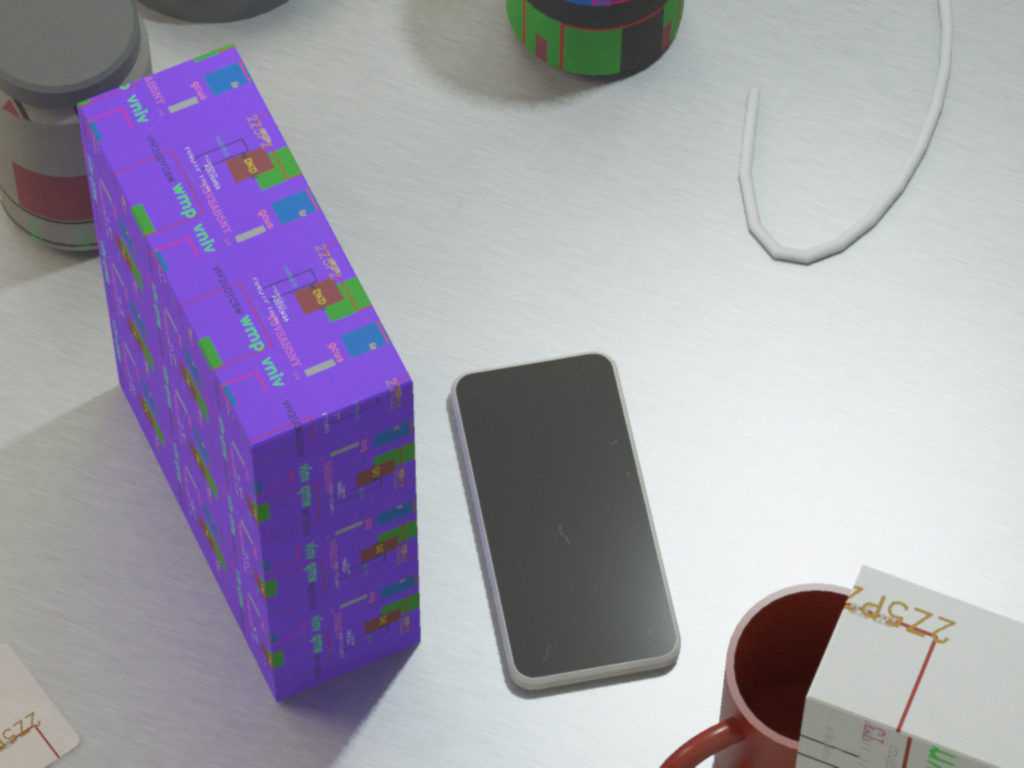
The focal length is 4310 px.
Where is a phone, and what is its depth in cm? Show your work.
Location: (564, 520)
Edge pixels: (480, 537), (648, 501)
Size in pixels = √((648 − 480)² + (537 − 501)²) = 172 px
True size ≈ 6.8 cm
Distance from the camera = focal length × true size / size in pixels = 4310 × 6.8 / 172 = 170.4 cm
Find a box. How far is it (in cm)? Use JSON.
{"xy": [257, 370], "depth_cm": 149.6}
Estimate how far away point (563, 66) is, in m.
1.796
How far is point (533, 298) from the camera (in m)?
1.751
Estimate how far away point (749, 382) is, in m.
1.732
